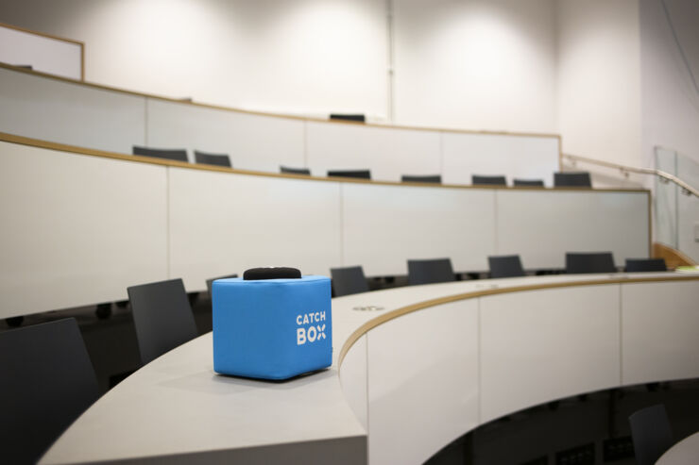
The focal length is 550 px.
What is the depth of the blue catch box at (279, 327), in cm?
98.8
